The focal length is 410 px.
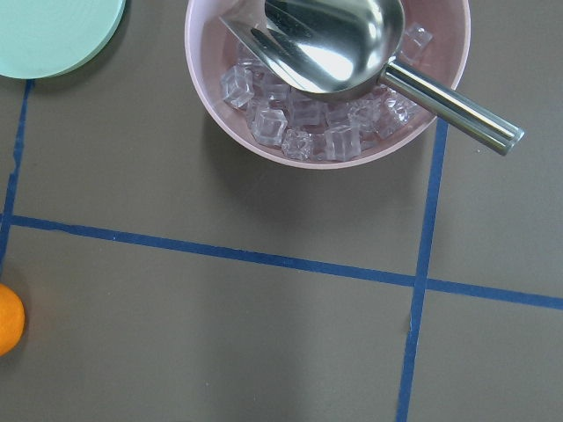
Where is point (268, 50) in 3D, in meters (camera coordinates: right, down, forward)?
(-0.010, -0.118, 0.301)

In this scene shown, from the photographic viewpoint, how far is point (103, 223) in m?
0.39

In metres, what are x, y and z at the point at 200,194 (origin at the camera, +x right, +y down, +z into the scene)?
(-0.078, -0.014, 0.383)

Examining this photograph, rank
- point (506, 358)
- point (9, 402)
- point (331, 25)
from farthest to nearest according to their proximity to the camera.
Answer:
1. point (9, 402)
2. point (506, 358)
3. point (331, 25)

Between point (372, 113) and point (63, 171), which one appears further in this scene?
point (63, 171)

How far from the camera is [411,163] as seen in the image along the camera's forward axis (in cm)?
36.8

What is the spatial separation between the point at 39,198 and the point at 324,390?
1.071 feet

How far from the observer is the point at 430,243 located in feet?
1.19

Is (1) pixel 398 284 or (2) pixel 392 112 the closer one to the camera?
(2) pixel 392 112

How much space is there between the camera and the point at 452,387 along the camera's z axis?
35.7 centimetres

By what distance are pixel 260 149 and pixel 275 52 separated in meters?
0.07

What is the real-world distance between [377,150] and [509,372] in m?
0.23

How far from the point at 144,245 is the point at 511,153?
0.34m

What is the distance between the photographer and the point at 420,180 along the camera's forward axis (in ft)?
1.20

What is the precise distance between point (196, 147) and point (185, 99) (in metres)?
0.05

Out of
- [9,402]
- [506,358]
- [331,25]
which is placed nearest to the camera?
[331,25]

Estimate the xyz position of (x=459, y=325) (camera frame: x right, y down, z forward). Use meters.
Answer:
(0.156, 0.102, 0.358)

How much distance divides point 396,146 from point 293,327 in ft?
0.62

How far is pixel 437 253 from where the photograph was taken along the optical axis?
362mm

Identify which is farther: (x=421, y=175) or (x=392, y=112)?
(x=421, y=175)

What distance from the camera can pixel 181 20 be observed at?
1.285 ft

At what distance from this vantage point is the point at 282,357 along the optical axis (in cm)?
37.0

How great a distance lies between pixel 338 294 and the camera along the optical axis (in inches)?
14.49
